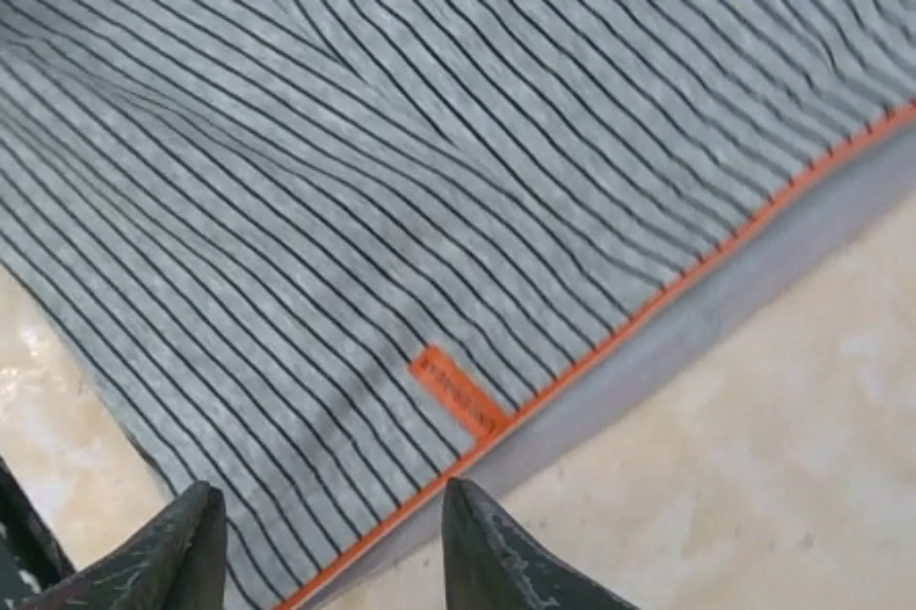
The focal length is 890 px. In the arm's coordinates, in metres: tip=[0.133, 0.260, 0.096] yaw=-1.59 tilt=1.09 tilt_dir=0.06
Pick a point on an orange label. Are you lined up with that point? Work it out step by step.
Orange label: at (463, 397)
Going straight down, the gripper lands at: (387, 525)
Error right in the image ≈ 0.020 m
Error up in the image ≈ 0.032 m
Image right, in the arm's axes = (cos(yaw), sin(yaw)) = (cos(-1.59), sin(-1.59)) = (-0.019, -1.000)
Image up, in the arm's axes = (-sin(yaw), cos(yaw)) = (1.000, -0.019)
Move = error right × image right + error up × image up = 0.020 × (-0.019, -1.000) + 0.032 × (1.000, -0.019) = (0.032, -0.021) m
Target = tip + move = (0.133, 0.260) + (0.032, -0.021) = (0.165, 0.239) m
Distance to move = √(0.032² + (-0.021)²) = 0.038 m
Lined up (within 0.02 m)? 0.038 ≥ 0.02, so no
